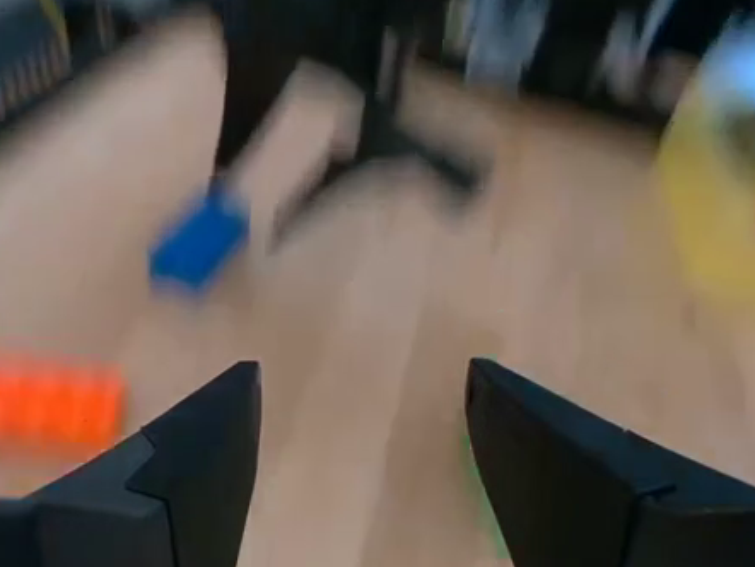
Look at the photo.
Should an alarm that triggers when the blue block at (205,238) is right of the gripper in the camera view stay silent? Yes
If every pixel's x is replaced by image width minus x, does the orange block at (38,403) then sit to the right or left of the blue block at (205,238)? Right
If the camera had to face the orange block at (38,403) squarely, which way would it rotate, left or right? Left
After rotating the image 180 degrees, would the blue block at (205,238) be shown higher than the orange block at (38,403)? No
